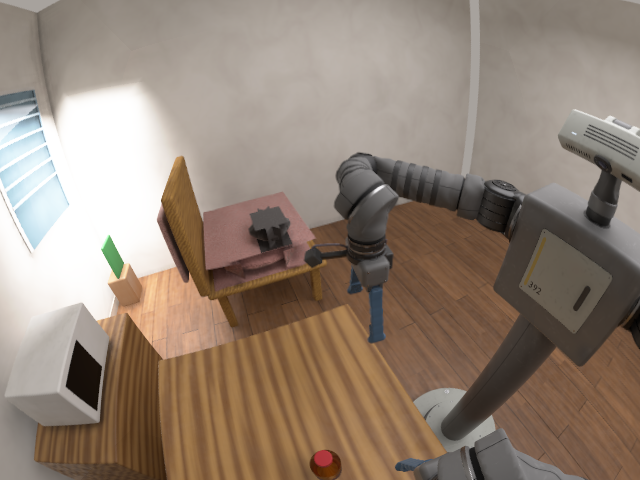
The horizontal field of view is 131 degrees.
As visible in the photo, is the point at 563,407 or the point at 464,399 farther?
the point at 563,407

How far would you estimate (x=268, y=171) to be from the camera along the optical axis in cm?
234.5

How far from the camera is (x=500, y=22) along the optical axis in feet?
6.764

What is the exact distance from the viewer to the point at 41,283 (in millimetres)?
1066

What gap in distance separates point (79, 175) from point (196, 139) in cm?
108.2

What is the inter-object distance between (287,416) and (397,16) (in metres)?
2.948

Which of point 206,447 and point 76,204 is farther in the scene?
point 76,204

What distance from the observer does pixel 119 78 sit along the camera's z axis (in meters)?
1.453

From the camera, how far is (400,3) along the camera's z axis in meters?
1.860

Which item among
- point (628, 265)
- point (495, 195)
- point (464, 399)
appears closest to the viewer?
point (628, 265)

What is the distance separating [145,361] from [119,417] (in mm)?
451

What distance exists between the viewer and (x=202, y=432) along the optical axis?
58.4 centimetres

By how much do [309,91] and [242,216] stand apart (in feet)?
3.828

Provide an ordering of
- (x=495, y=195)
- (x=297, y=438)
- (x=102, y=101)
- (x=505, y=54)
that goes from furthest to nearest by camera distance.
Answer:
(x=505, y=54), (x=102, y=101), (x=297, y=438), (x=495, y=195)

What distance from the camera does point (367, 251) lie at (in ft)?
1.415

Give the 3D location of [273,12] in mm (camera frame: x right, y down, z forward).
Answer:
(-357, -1746, 1629)

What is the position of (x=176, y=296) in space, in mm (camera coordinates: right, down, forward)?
(-1215, 478, 2123)

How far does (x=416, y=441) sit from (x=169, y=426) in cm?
66.7

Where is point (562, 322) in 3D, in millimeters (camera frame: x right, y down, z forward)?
(507, 173, 412)

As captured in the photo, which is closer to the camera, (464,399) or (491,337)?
(464,399)

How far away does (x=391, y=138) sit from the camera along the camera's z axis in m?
2.617

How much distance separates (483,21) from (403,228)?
284.7 cm

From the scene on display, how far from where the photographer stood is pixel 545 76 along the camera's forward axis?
1.902 meters
